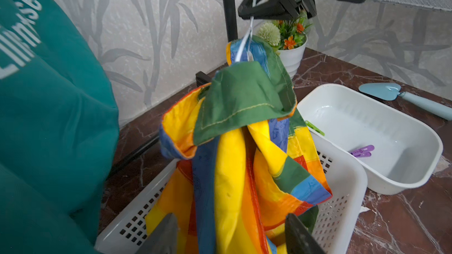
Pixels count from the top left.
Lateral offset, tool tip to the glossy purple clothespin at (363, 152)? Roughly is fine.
Right: 27 centimetres.
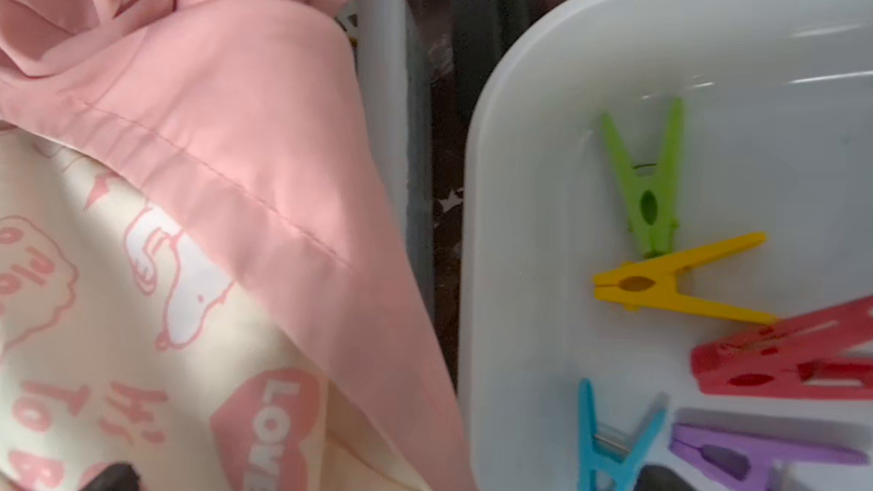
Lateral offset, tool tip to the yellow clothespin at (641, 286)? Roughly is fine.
Right: 9 centimetres.
